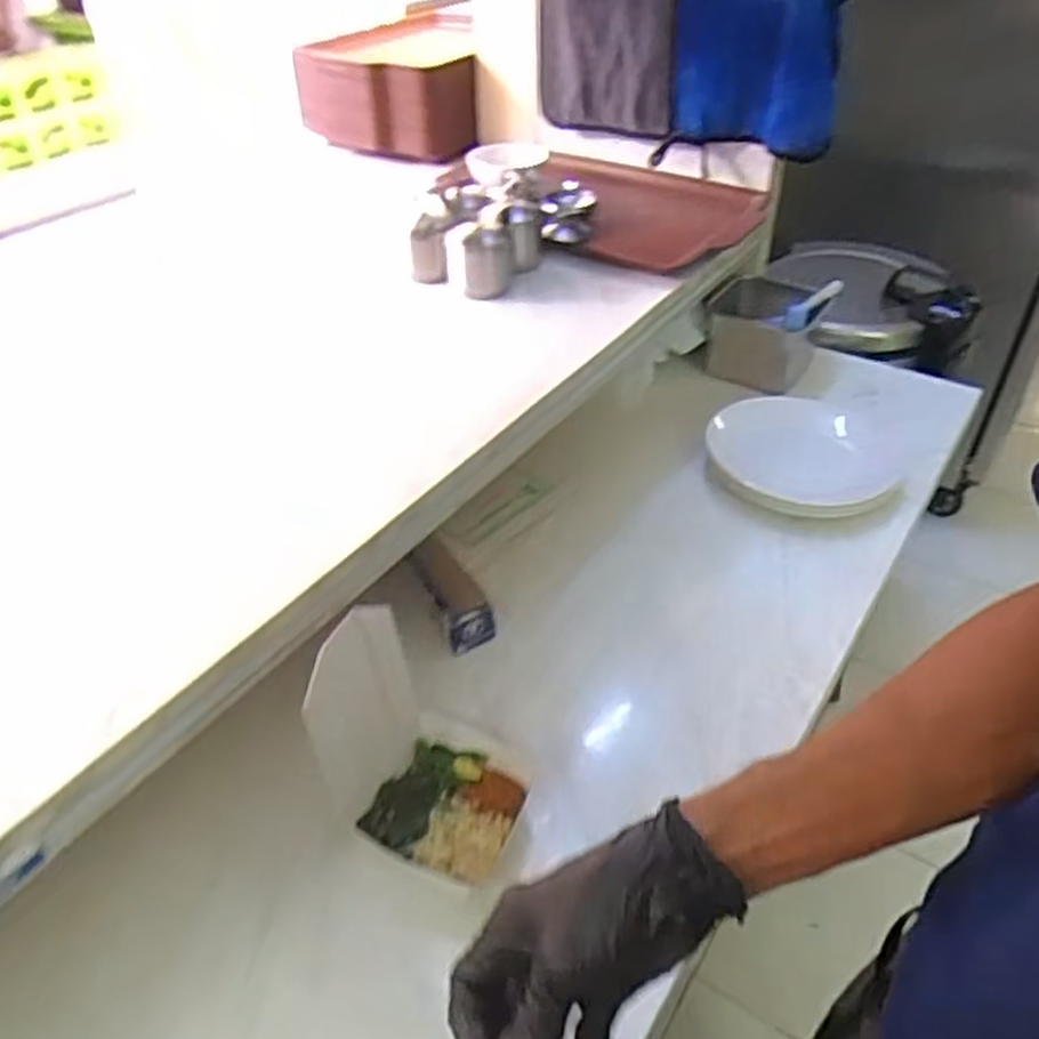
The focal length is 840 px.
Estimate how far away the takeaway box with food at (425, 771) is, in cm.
69.3
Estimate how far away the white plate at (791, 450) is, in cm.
110.5
